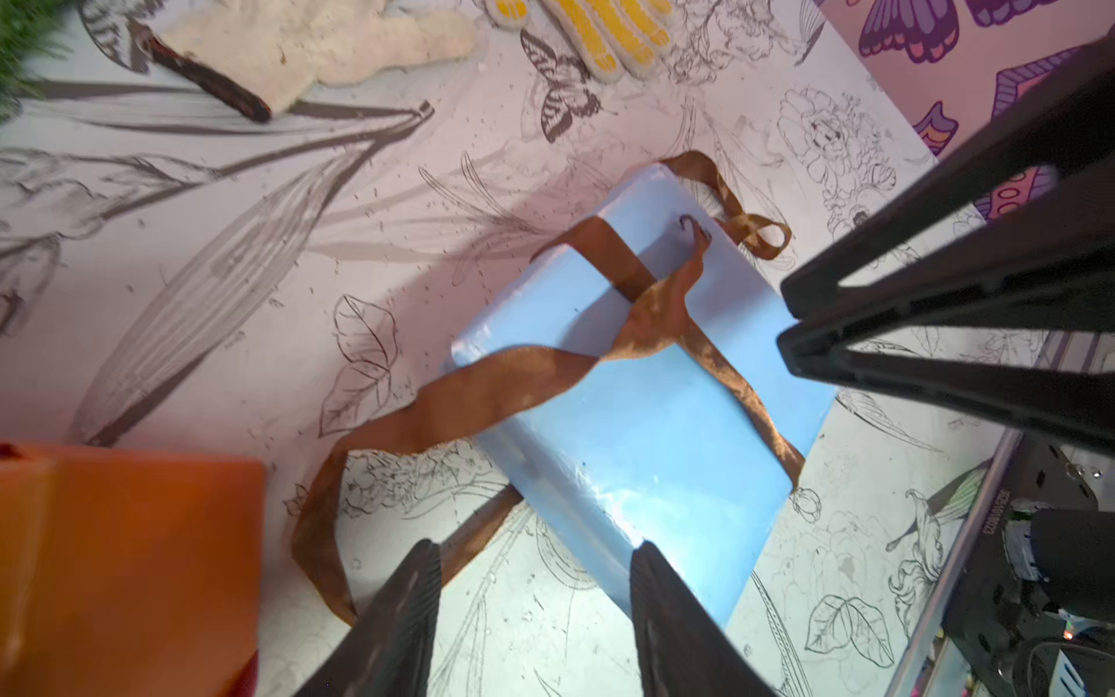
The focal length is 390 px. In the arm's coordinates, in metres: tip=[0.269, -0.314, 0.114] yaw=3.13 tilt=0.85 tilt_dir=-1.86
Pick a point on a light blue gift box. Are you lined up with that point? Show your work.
Light blue gift box: at (640, 458)
Going straight down, the gripper lands at: (477, 527)
Gap right in the image: about 0.044 m
Gap up in the image: about 0.026 m
Image right, in the arm's axes = (cos(yaw), sin(yaw)) = (cos(3.13), sin(3.13)) = (-1.000, 0.012)
Image up, in the arm's axes = (-sin(yaw), cos(yaw)) = (-0.012, -1.000)
Move = gap right * image right + gap up * image up = 0.044 * (-1.000, 0.012) + 0.026 * (-0.012, -1.000) = (-0.044, -0.025) m
Goal = tip + move = (0.269, -0.314) + (-0.044, -0.025) = (0.225, -0.339) m
Length of the move = sqrt((-0.044)^2 + (-0.025)^2) = 0.051 m
Lined up (within 0.02 m)? 0.051 >= 0.02, so no
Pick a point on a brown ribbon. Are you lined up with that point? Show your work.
Brown ribbon: at (517, 378)
Going straight down, the gripper lands at: (477, 527)
Gap right in the image: about -0.002 m
Gap up in the image: about 0.048 m
Image right, in the arm's axes = (cos(yaw), sin(yaw)) = (cos(3.13), sin(3.13)) = (-1.000, 0.012)
Image up, in the arm's axes = (-sin(yaw), cos(yaw)) = (-0.012, -1.000)
Move = gap right * image right + gap up * image up = -0.002 * (-1.000, 0.012) + 0.048 * (-0.012, -1.000) = (0.001, -0.048) m
Goal = tip + move = (0.269, -0.314) + (0.001, -0.048) = (0.270, -0.362) m
Length of the move = sqrt(0.001^2 + (-0.048)^2) = 0.048 m
Lined up (within 0.02 m)? 0.048 >= 0.02, so no
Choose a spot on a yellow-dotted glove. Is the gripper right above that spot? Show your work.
Yellow-dotted glove: at (610, 27)
Going straight down, the gripper lands at: (477, 527)
Gap right in the image: about 0.087 m
Gap up in the image: about 0.340 m
Image right, in the arm's axes = (cos(yaw), sin(yaw)) = (cos(3.13), sin(3.13)) = (-1.000, 0.012)
Image up, in the arm's axes = (-sin(yaw), cos(yaw)) = (-0.012, -1.000)
Move = gap right * image right + gap up * image up = 0.087 * (-1.000, 0.012) + 0.340 * (-0.012, -1.000) = (-0.091, -0.339) m
Goal = tip + move = (0.269, -0.314) + (-0.091, -0.339) = (0.178, -0.653) m
Length of the move = sqrt((-0.091)^2 + (-0.339)^2) = 0.351 m
Lined up (within 0.02 m)? 0.351 >= 0.02, so no
